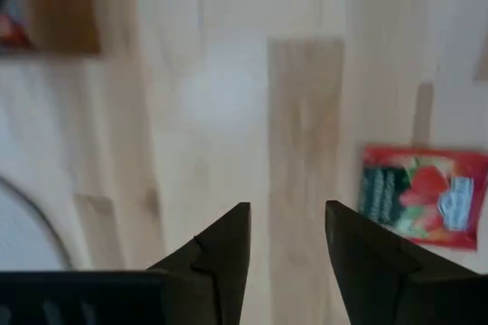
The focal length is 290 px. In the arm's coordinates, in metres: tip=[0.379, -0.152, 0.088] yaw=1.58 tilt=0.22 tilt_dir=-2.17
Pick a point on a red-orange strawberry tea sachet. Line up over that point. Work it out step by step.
Red-orange strawberry tea sachet: pixel (425, 184)
Going straight down, the gripper lands at: (303, 163)
Error right in the picture ~ 0.077 m
Error up in the picture ~ -0.010 m
Picture right, in the arm's axes = (cos(yaw), sin(yaw)) = (cos(1.58), sin(1.58)) = (-0.009, 1.000)
Picture up, in the arm's axes = (-sin(yaw), cos(yaw)) = (-1.000, -0.009)
Move = error right * picture right + error up * picture up = 0.077 * (-0.009, 1.000) + (-0.010) * (-1.000, -0.009) = (0.009, 0.077) m
Goal = tip + move = (0.379, -0.152) + (0.009, 0.077) = (0.388, -0.075) m
Length of the move = sqrt(0.009**2 + 0.077**2) = 0.078 m
Lined up before moving (within 0.02 m)? 0.078 >= 0.02, so no
